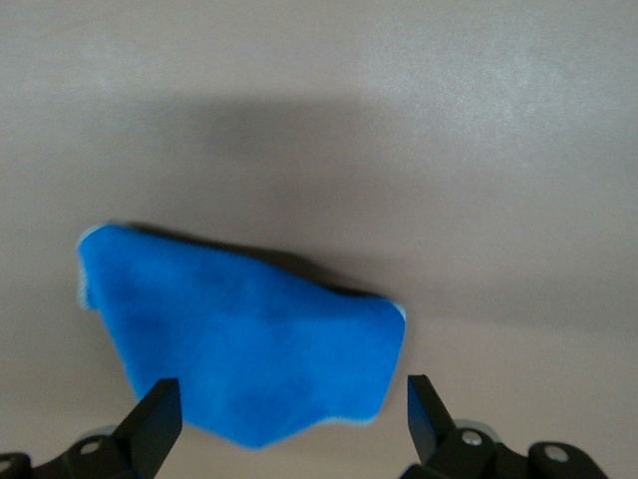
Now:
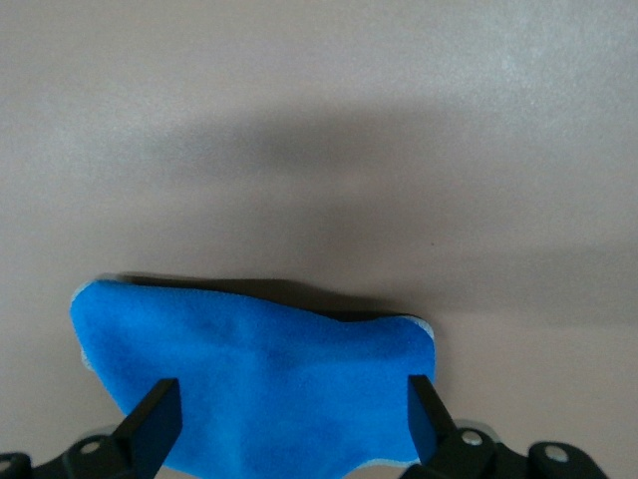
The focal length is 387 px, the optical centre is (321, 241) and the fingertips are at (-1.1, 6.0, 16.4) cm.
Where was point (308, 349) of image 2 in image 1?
[305, 314]
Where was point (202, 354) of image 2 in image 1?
[205, 307]
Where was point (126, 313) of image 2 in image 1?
[139, 259]
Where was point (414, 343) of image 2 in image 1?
[390, 322]
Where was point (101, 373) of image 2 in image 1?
[104, 311]
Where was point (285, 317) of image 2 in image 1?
[291, 284]
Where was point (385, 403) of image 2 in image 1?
[356, 369]
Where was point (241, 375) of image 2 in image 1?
[239, 329]
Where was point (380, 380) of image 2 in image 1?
[357, 349]
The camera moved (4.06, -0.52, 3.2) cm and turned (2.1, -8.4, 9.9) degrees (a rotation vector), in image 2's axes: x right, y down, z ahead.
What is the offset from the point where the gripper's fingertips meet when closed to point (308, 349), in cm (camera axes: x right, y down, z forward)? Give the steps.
In image 1: (305, 314)
Lens distortion: small
Corrected for the turn = (305, 314) rotated by (-2.1, 8.4, -9.9) degrees = (376, 326)
Shift in x = 376 - 308 = 68 px
Pixels from centre = 376 - 321 = 55 px
Depth = (focal length * move right - pixels from centre * move ahead) / shift = (387 * 4.06 - 55 * 3.2) / 68 = (1571.22 - 176) / 68 = 1395.22 / 68 = 20.5 cm
Right of the camera = (x - centre x) * depth / focal length = (308 - 321) * 20.5 / 387 = -0.7 cm
Down from the camera = (y - centre y) * depth / focal length = (349 - 241) * 20.5 / 387 = 5.7 cm
From the fingertips = (right, down, depth) - fingertips = (-0.7, 5.7, 20.5) - (-1.1, 6.0, 16.4) = (0.4, -0.3, 4.1) cm
Between the fingers? no
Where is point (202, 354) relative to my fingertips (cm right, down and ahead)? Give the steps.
In image 1: (205, 307)
Lens distortion: small
Corrected for the turn = (205, 307) rotated by (-2.1, 8.4, -9.9) degrees = (278, 333)
Shift in x = 278 - 202 = 76 px
Pixels from centre = 278 - 321 = -43 px
Depth = (focal length * move right - pixels from centre * move ahead) / shift = (387 * 4.06 - (-43) * 3.2) / 76 = (1571.22 - (-137.6)) / 76 = 1708.82 / 76 = 22.5 cm
Right of the camera = (x - centre x) * depth / focal length = (202 - 321) * 22.5 / 387 = -6.9 cm
Down from the camera = (y - centre y) * depth / focal length = (354 - 241) * 22.5 / 387 = 6.6 cm
From the fingertips = (right, down, depth) - fingertips = (-6.9, 6.6, 22.5) - (-1.1, 6.0, 16.4) = (-5.8, 0.6, 6.1) cm
Between the fingers? no
